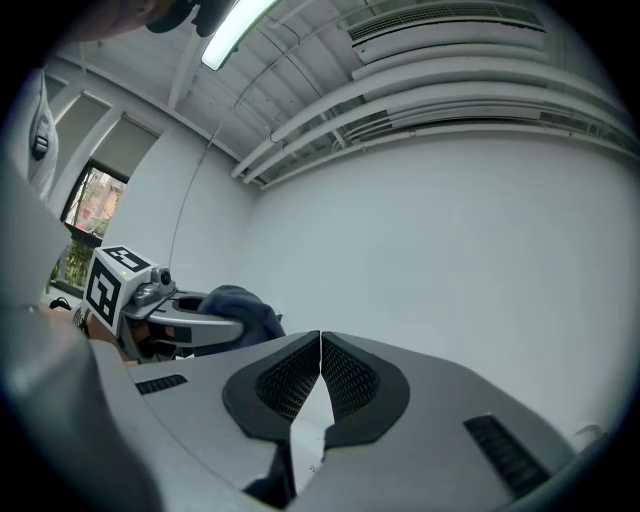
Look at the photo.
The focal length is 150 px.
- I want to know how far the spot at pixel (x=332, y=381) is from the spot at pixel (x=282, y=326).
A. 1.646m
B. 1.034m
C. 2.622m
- B. 1.034m
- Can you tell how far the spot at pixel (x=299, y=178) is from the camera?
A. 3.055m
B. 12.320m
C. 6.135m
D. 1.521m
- D. 1.521m
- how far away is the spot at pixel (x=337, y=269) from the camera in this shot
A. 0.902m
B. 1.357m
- A. 0.902m
